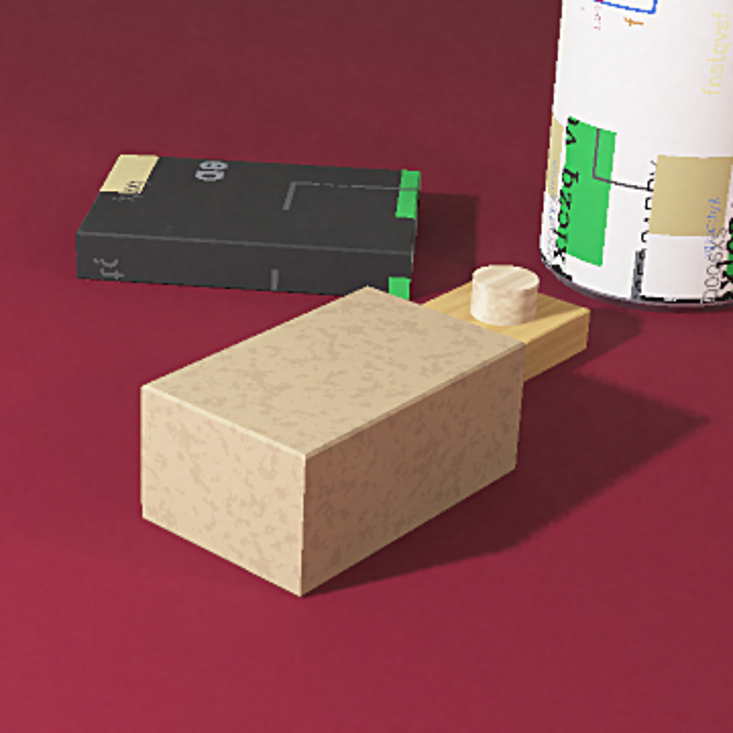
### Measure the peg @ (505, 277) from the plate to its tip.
1.1 centimetres

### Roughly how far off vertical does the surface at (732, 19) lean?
0 degrees

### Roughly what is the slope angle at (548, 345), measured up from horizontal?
89 degrees

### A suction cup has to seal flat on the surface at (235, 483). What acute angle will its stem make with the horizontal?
0 degrees

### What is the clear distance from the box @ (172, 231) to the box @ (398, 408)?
7.5 centimetres

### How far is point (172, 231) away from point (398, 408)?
17.1 centimetres

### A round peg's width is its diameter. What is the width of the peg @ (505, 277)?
1.9 centimetres

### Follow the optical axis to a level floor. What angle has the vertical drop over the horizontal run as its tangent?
26 degrees

